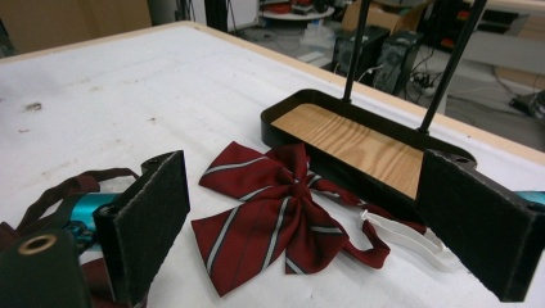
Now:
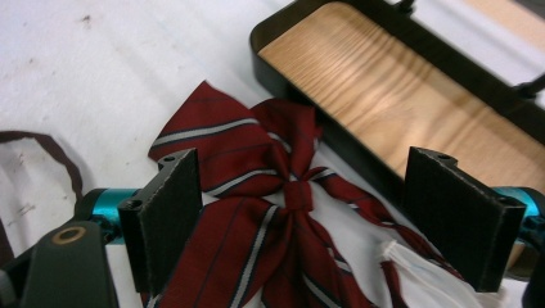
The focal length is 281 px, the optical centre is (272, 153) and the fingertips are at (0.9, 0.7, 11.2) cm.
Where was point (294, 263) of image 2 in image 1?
[305, 228]
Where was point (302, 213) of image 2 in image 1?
[306, 197]
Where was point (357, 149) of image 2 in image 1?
[338, 164]
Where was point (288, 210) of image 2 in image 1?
[296, 198]
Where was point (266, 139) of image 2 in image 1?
[276, 165]
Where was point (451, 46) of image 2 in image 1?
[380, 115]
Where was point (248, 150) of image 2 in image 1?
[265, 173]
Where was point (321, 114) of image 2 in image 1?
[311, 147]
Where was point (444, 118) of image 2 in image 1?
[383, 152]
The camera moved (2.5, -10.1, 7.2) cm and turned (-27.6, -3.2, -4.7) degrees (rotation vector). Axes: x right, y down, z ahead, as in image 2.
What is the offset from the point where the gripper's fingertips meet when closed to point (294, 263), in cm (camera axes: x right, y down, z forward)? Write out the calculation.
Same point in image 1: (305, 228)
Lens distortion: small
Without the rotation = (305, 228) rotated by (27.6, 3.2, 4.7) degrees = (320, 93)
Shift in y = 93 - 263 = -170 px
Pixels from centre = 93 - 153 = -60 px
Depth = (focal length * move down - pixels from centre * move ahead) / shift = (281 * (-10.1) - (-60) * 7.2) / (-170) = (-2838.1 - (-432)) / (-170) = -2406.1 / (-170) = 14.2 cm
Right of the camera = (x - centre x) * depth / focal length = (294 - 272) * 14.2 / 281 = 1.1 cm
Down from the camera = (y - centre y) * depth / focal length = (263 - 153) * 14.2 / 281 = 5.6 cm
Offset = (right, down, depth) - fingertips = (1.1, 5.6, 14.2) - (0.9, 0.7, 11.2) = (0.2, 4.9, 3.0) cm
Would the fingertips close on that exact spot? no
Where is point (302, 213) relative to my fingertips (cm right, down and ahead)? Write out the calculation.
Same point in image 1: (306, 197)
Lens distortion: small
Without the rotation = (306, 197) rotated by (27.6, 3.2, 4.7) degrees = (326, 61)
Shift in y = 61 - 213 = -152 px
Pixels from centre = 61 - 153 = -92 px
Depth = (focal length * move down - pixels from centre * move ahead) / shift = (281 * (-10.1) - (-92) * 7.2) / (-152) = (-2838.1 - (-662.4)) / (-152) = -2175.7 / (-152) = 14.3 cm
Right of the camera = (x - centre x) * depth / focal length = (302 - 272) * 14.3 / 281 = 1.5 cm
Down from the camera = (y - centre y) * depth / focal length = (213 - 153) * 14.3 / 281 = 3.1 cm
Offset = (right, down, depth) - fingertips = (1.5, 3.1, 14.3) - (0.9, 0.7, 11.2) = (0.6, 2.4, 3.1) cm
Would the fingertips close on that exact spot? no
